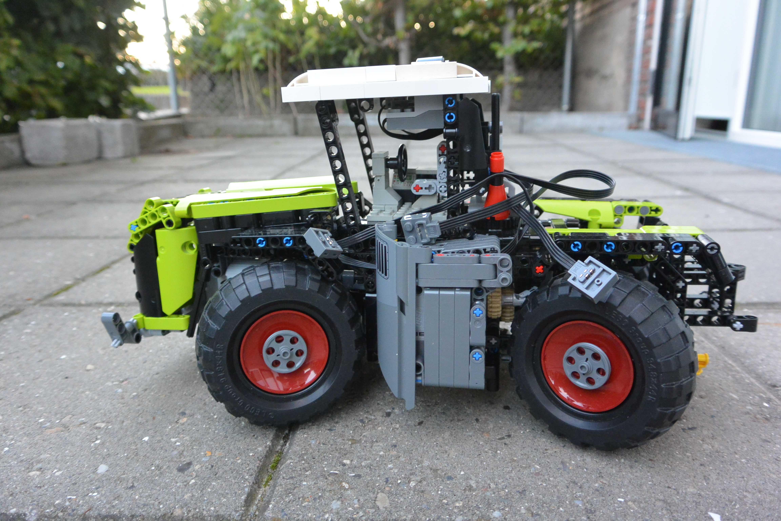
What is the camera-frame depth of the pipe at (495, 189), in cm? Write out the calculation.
Opposite edges: (491, 152), (498, 220)
Actual span across the view ≈ 4.1 cm
Span in pixels = √((498 - 491)² + (220 - 152)²) = 68 px
Focal length ≈ 590 px
Depth = focal length · actual span / span in pixels = 590 · 4.1 / 68 = 35.6 cm
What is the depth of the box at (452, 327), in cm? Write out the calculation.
Opposite edges: (407, 242), (407, 409)
Actual span across the view ≈ 9.1 cm
Span in pixels = 409 - 242 = 167 px
Depth = focal length · actual span / span in pixels = 590 · 9.1 / 167 = 32.1 cm
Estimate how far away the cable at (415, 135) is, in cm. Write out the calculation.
Opposite edges: (380, 127), (443, 130)
Actual span across the view ≈ 3.7 cm
Span in pixels = √((443 - 380)² + (130 - 127)²) = 63 px
Depth = focal length · actual span / span in pixels = 590 · 3.7 / 63 = 34.7 cm
